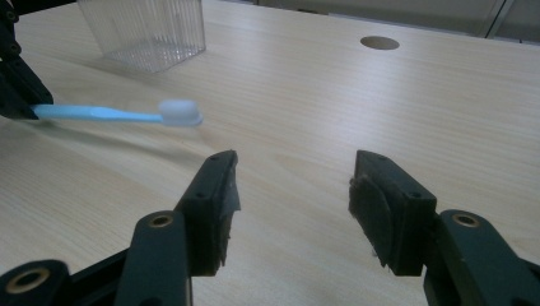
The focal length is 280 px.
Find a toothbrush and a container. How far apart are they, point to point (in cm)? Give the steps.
Toothbrush: pixel (120, 115), depth ≈ 20.6 cm
Container: pixel (143, 29), depth ≈ 26.3 cm
Offset across the image ≈ 9.0 cm
Depth offset = 26.3 − 20.6 = 5.7 cm
Total distance = √(offset across the image² + depth offset²) = √(9.0² + 5.7²) = 10.7 cm
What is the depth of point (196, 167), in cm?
19.4
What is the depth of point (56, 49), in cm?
34.0
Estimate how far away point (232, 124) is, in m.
0.231
